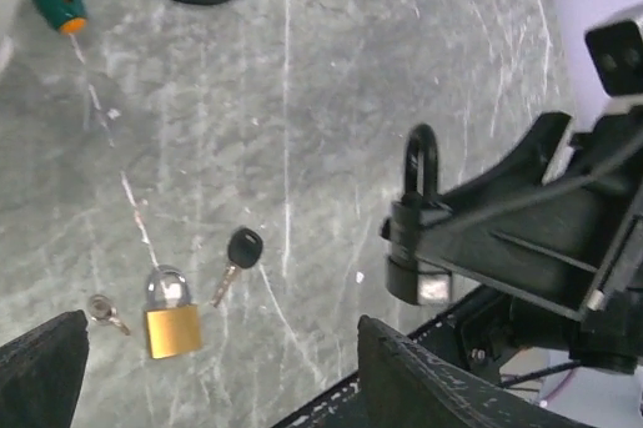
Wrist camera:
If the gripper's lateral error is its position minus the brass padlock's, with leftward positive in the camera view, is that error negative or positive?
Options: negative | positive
negative
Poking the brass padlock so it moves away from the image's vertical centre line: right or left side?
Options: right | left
right
